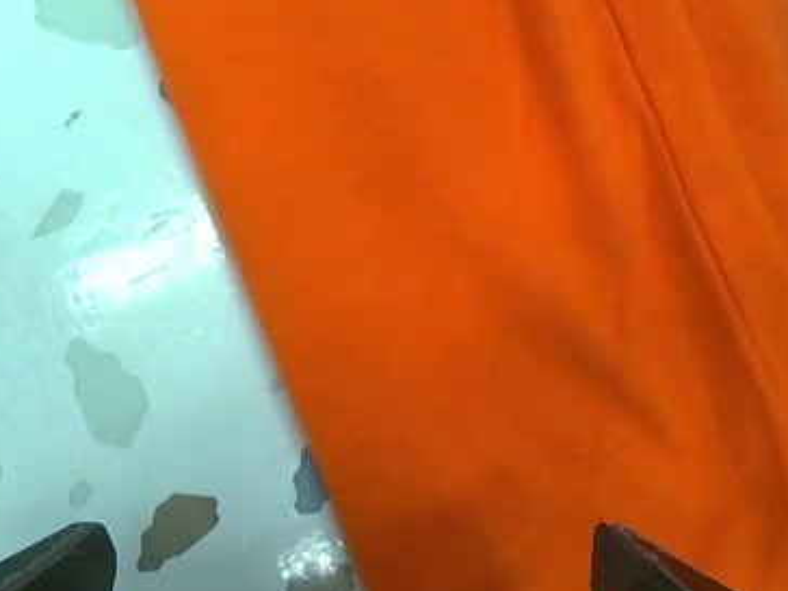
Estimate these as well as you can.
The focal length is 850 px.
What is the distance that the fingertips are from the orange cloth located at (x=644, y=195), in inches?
Distance is 4.1 inches.
